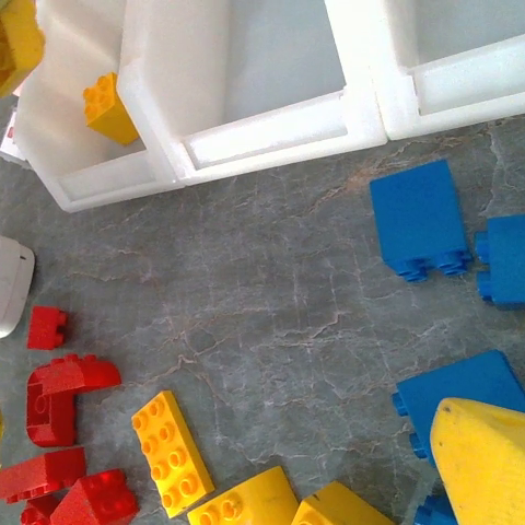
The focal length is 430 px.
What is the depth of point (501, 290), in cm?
15.3
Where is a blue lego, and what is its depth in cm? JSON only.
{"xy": [415, 201], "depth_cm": 17.7}
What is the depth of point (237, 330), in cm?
25.2
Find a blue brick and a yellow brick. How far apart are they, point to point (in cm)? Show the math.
Blue brick: at (520, 246), depth ~ 15.2 cm
Yellow brick: at (179, 473), depth ~ 24.4 cm
Offset in the image plane ~ 18.2 cm
Depth offset = 24.4 - 15.2 = 9.2 cm
Distance = sqrt(offset in the image plane**2 + depth offset**2) = sqrt(18.2**2 + 9.2**2) = 20.4 cm
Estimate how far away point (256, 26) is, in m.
0.29
